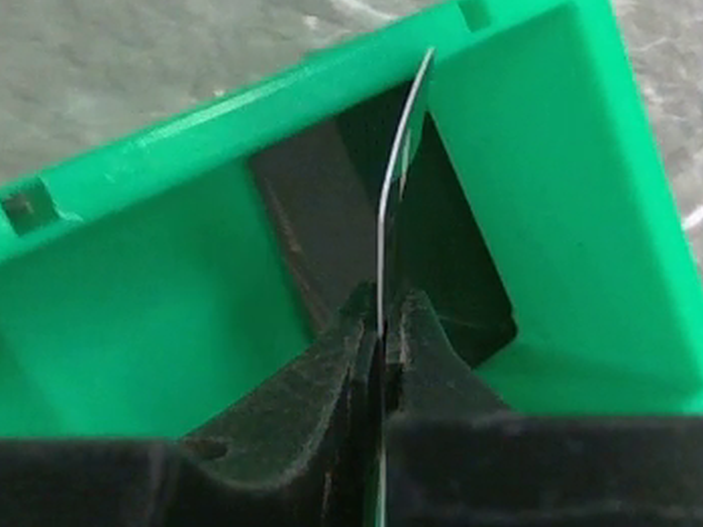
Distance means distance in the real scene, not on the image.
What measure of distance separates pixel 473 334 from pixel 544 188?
0.199 ft

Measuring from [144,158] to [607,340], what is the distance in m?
0.136

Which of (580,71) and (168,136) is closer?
(168,136)

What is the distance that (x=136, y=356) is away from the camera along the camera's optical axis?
20.8 centimetres

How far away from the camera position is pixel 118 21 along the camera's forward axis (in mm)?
202

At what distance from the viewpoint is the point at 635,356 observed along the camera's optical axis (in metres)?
0.204

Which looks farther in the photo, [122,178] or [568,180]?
[568,180]

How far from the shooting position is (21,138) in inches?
7.69

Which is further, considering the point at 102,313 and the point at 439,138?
the point at 439,138

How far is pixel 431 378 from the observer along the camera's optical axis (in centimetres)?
9.9

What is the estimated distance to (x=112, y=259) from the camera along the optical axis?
0.666ft

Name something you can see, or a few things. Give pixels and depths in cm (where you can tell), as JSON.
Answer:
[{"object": "dark card", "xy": [312, 206], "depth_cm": 21.7}, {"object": "thin card", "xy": [403, 158]}]

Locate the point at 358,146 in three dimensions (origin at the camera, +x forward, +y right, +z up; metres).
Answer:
(0.217, 0.002, 0.032)

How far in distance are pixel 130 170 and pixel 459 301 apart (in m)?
0.133

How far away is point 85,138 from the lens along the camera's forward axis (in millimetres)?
202

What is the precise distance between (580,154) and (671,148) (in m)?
0.125

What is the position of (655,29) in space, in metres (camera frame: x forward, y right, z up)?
(0.279, 0.112, 0.086)

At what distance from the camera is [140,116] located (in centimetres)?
20.6
